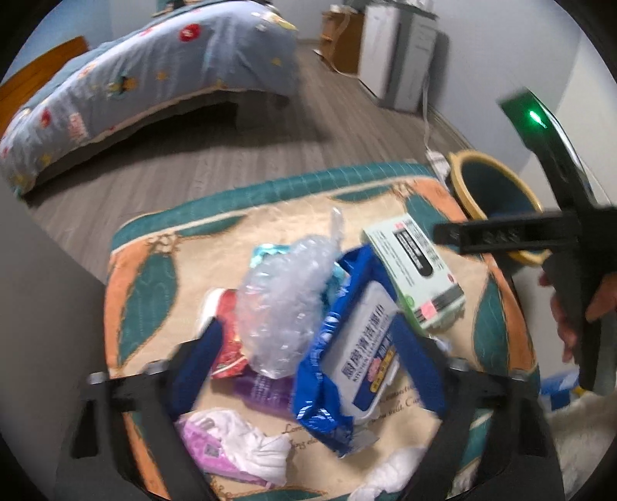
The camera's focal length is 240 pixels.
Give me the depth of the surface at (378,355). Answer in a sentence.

It's roughly 0.146m from the lens.

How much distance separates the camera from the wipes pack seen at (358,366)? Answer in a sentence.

The wipes pack seen at (358,366) sits about 0.133m away.

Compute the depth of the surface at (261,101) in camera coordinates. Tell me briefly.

0.715m or so.

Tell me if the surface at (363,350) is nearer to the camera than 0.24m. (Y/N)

Y

